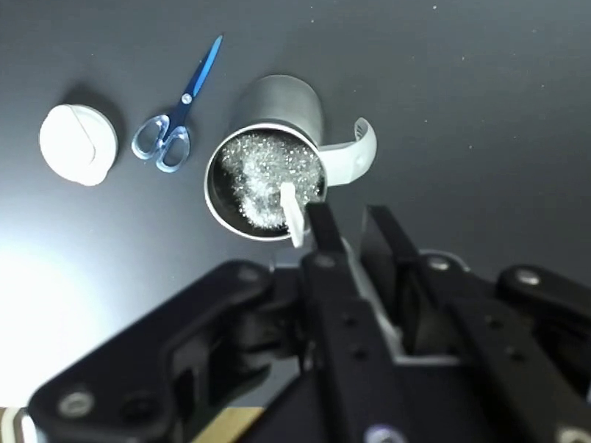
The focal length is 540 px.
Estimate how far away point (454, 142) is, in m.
0.583
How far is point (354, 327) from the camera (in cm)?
9.6
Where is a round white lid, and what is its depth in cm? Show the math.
Pixel: (79, 135)
Edges: (40, 130), (115, 156)
Apparent size = √((115 − 40)² + (156 − 130)²) = 79 px
Actual size ≈ 8.9 cm
Depth = focal length × actual size ÷ apparent size = 540 × 8.9 ÷ 79 = 60.8 cm
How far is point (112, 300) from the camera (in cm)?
68.2
